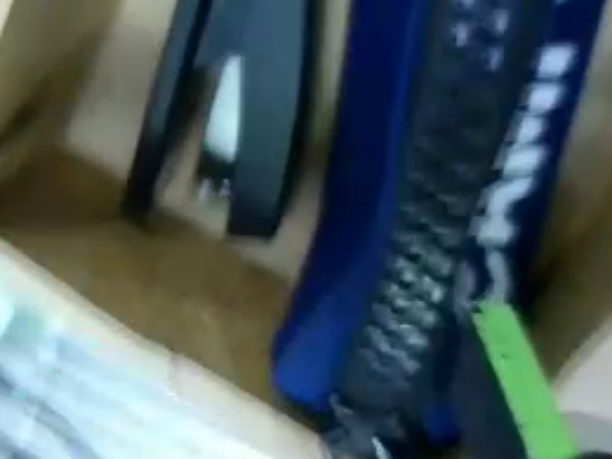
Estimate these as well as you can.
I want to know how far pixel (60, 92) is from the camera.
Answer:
287 mm
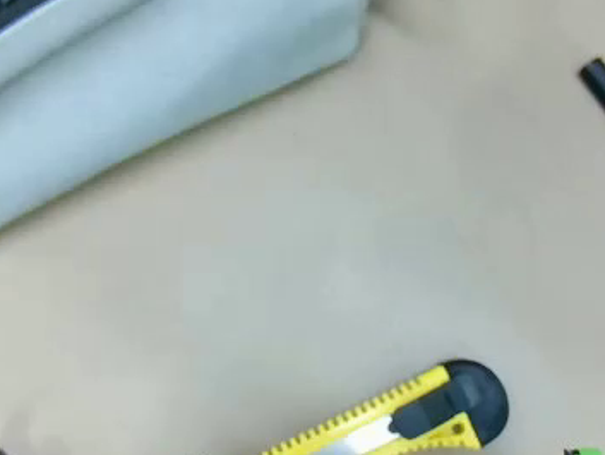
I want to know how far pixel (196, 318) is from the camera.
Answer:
244 mm
